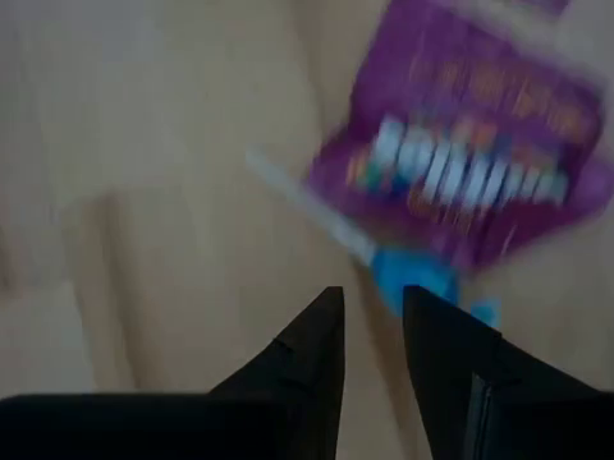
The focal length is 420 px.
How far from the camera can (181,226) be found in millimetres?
137

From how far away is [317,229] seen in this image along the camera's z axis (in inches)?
5.19

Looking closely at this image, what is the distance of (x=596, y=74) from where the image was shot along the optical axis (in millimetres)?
123

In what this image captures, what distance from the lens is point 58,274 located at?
0.142 meters

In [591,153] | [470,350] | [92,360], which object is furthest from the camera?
[92,360]

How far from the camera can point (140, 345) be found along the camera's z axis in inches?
5.40

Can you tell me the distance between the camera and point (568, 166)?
4.48 inches

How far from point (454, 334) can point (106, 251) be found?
4.52 inches

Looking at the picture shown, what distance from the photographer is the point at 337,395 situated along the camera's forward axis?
83 millimetres

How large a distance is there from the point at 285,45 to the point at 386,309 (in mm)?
91

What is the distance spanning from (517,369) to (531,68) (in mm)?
98

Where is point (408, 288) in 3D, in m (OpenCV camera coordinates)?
(0.025, 0.014, 0.102)

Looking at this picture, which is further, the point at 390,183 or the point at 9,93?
the point at 9,93

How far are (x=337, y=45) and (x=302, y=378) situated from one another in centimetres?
11.0

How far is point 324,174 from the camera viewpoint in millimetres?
125

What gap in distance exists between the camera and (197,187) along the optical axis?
13.7 cm

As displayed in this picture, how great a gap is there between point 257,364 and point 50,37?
14.3cm

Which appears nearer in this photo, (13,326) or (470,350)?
(470,350)

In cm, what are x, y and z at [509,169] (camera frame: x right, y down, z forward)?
(5.8, -1.7, 11.5)

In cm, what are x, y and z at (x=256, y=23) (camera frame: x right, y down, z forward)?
(-1.6, -6.8, 13.7)

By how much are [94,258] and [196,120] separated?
0.057m

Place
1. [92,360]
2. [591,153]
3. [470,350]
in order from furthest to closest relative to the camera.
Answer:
[92,360], [591,153], [470,350]

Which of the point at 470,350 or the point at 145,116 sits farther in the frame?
the point at 145,116
